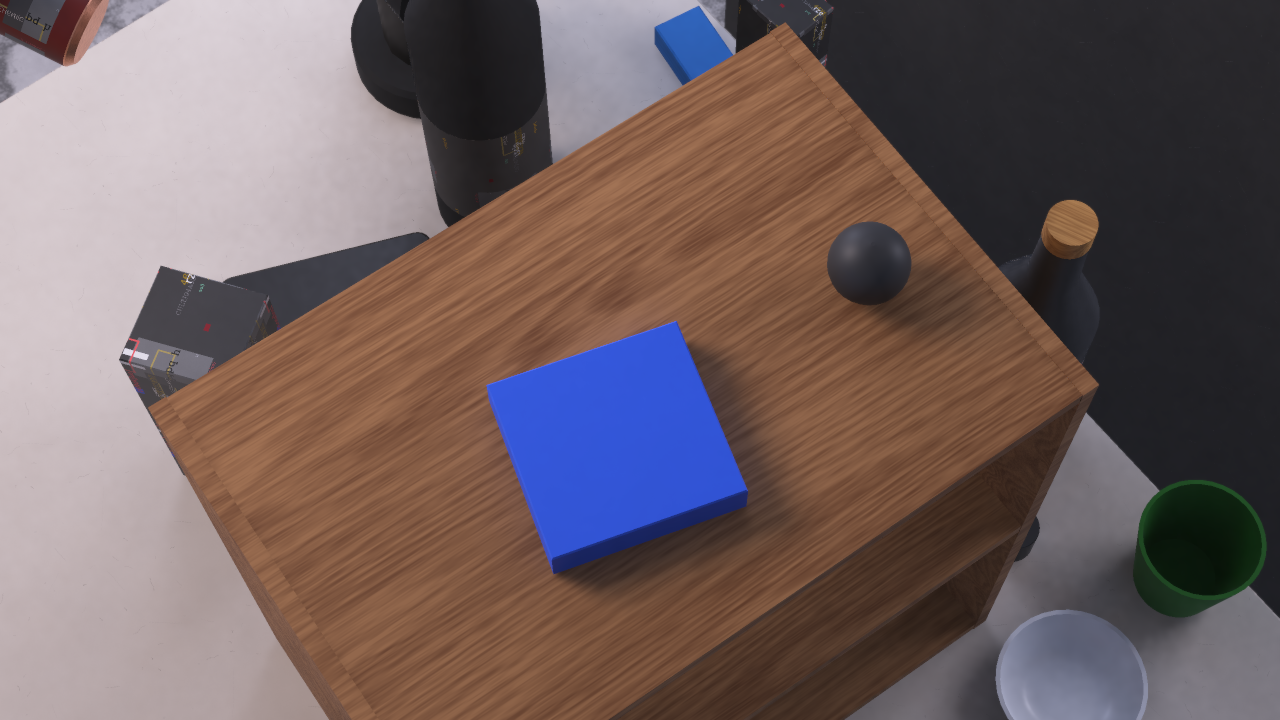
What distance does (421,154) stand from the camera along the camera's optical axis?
1.58 meters

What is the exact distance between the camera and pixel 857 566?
1226 millimetres

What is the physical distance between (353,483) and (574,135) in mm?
596

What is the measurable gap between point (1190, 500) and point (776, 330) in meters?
0.45

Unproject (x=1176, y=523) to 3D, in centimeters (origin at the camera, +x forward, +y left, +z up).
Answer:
(142.5, -36.5, -11.1)

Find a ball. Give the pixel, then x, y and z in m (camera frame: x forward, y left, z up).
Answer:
(869, 263), at (1.046, -0.115, 0.048)

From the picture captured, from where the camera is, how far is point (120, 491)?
1.47 meters

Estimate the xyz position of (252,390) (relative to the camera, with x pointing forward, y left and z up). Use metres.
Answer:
(1.063, 0.197, -0.015)

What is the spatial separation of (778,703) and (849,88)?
92.3 centimetres

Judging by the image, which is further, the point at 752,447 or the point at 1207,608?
the point at 1207,608

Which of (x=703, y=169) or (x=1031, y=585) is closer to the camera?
(x=703, y=169)

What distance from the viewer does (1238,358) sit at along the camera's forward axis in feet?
5.95

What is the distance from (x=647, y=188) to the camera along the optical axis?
1.11 m

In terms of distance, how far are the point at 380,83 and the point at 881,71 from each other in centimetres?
66.6

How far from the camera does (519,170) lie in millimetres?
1454

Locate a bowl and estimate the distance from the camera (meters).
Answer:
(1070,670), 1.404 meters

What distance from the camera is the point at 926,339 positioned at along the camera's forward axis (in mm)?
1073

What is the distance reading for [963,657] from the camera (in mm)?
1413

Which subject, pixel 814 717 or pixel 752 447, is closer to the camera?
pixel 752 447
